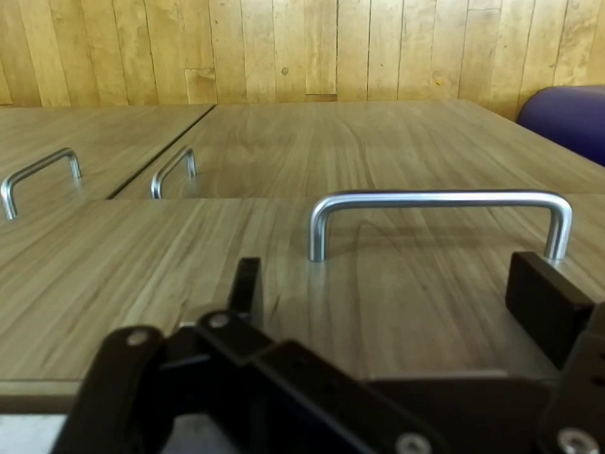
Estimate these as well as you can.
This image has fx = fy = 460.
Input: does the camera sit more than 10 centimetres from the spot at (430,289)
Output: Yes.
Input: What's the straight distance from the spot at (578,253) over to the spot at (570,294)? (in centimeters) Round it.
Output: 9 centimetres.
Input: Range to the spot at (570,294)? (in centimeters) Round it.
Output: 13 centimetres.
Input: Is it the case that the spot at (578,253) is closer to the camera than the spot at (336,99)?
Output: Yes.
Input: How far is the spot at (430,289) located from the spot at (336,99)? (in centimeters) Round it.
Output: 72 centimetres.
